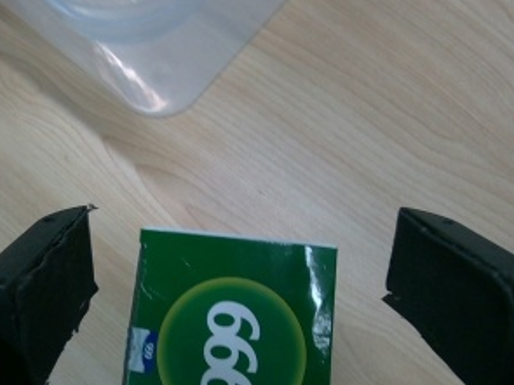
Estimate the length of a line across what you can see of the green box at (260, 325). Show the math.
Actual size ≈ 7.3 cm
Edge pixels: (130, 319), (332, 329)
Size in pixels = √((332 - 130)² + (329 - 319)²) = 202 px
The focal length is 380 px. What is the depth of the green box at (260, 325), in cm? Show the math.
Depth = focal length · actual size / size in pixels = 380 · 7.3 / 202 = 13.7 cm
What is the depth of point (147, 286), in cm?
13.9
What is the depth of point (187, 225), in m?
0.224
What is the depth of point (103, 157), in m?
0.232
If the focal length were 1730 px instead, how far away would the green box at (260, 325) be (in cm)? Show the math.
Depth = focal length · actual size / size in pixels = 1730 · 7.3 / 202 = 62.5 cm
